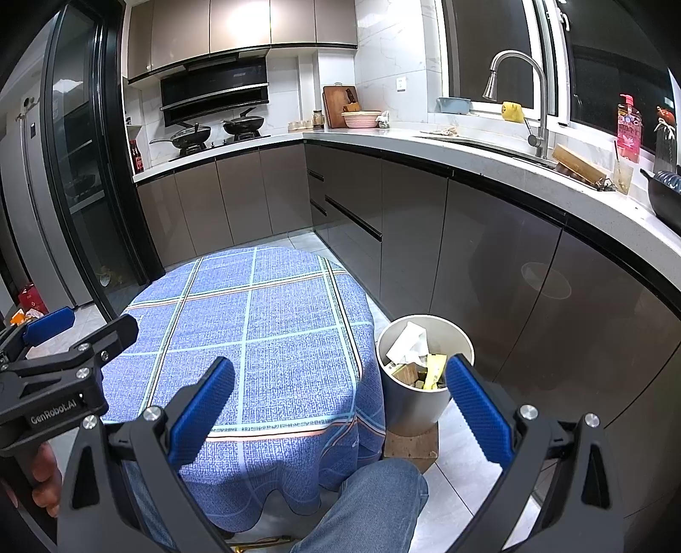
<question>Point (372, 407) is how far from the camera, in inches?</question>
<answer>17.1 in.</answer>
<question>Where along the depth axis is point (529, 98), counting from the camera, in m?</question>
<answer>0.719 m.</answer>
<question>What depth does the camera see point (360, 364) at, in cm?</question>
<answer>35.4 cm.</answer>
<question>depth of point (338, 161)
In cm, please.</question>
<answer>123.5 cm.</answer>
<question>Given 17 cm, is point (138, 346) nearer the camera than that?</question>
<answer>Nope.</answer>
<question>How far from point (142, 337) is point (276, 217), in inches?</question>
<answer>63.4 in.</answer>
